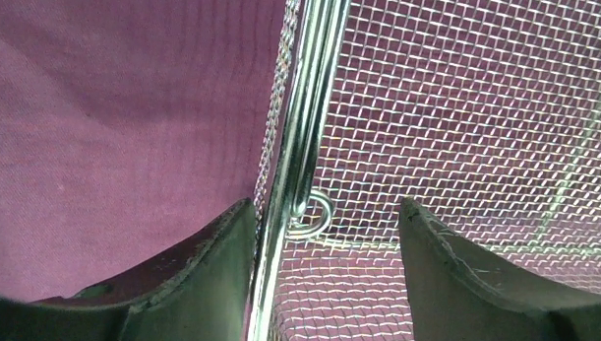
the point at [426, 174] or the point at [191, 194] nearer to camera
The point at [191, 194].

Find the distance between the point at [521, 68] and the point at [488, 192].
7.1 cm.

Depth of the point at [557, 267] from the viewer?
24.5 cm.

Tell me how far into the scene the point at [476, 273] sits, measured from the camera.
7.9 cm.

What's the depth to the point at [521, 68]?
19.9 cm.

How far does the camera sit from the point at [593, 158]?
24.4 cm.

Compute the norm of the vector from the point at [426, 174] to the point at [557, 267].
11.1 cm.

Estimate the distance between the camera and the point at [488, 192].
23.1 cm.

